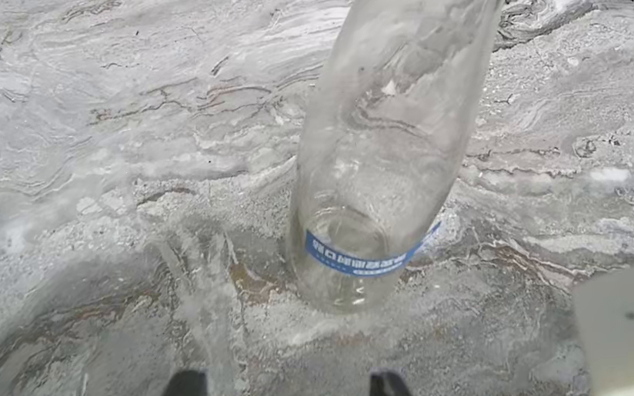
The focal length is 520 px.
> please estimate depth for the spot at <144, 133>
38.2 cm
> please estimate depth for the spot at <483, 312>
35.2 cm
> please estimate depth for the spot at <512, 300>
35.8 cm
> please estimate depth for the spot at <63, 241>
33.7 cm
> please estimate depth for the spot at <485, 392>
32.9 cm
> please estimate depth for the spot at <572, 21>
50.2 cm
